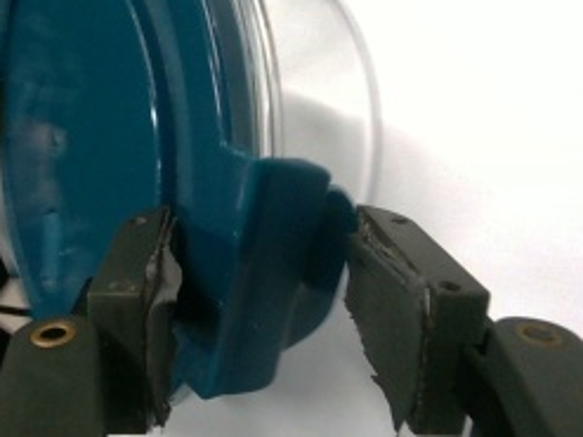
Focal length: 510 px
[INFO] nearer item, the spot at pixel column 232, row 237 vs the spot at pixel column 404, row 119: the spot at pixel column 232, row 237
[INFO] deeper object, the spot at pixel column 449, row 133 vs the spot at pixel column 388, row 310: the spot at pixel column 449, row 133
[INFO] the spot at pixel column 435, row 364 camera range: 0.075 meters
[INFO] depth reading for the spot at pixel column 508, row 86: 0.168 meters
